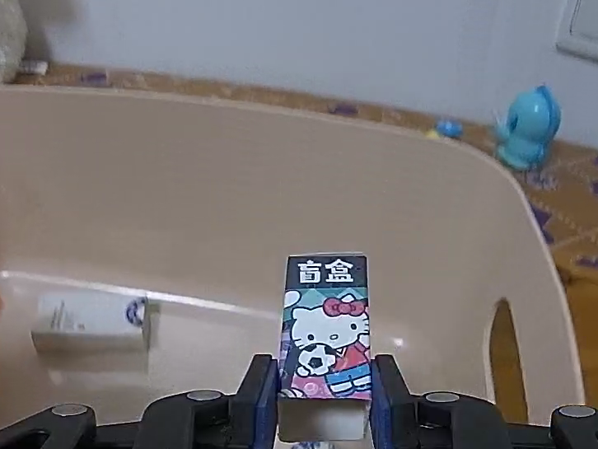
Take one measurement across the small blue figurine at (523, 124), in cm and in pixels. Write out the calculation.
Physical span ≈ 4.3 cm
Edge pixels: (508, 112), (549, 143)
Apparent span = sqrt((549 - 508)^2 + (143 - 112)^2) = 51 px
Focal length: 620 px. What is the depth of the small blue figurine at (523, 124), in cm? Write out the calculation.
Distance from the camera = focal length * physical span / apparent span = 620 * 4.3 / 51 = 52.3 cm
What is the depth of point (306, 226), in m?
0.30
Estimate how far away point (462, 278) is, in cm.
27.9
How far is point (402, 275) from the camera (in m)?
0.30
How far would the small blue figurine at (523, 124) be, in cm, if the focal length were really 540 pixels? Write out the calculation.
Distance from the camera = focal length * physical span / apparent span = 540 * 4.3 / 51 = 45.5 cm
